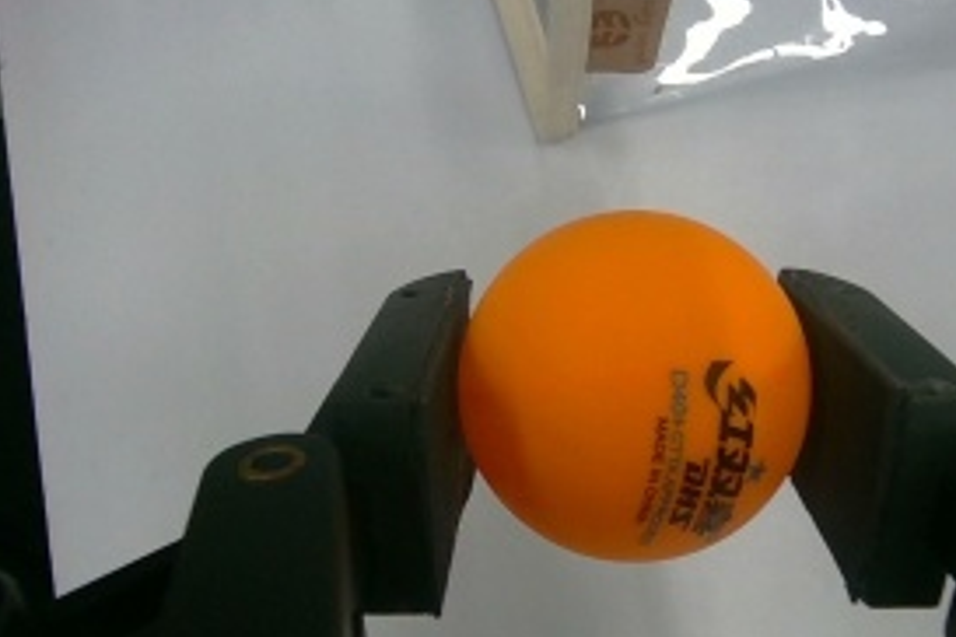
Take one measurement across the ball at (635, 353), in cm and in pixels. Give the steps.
True size ≈ 4.3 cm
Edges: (635, 211), (635, 561)
Size in the image = 561 − 211 = 350 px
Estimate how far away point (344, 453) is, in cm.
7.7
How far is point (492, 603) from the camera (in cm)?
20.2
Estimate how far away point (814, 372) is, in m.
0.096
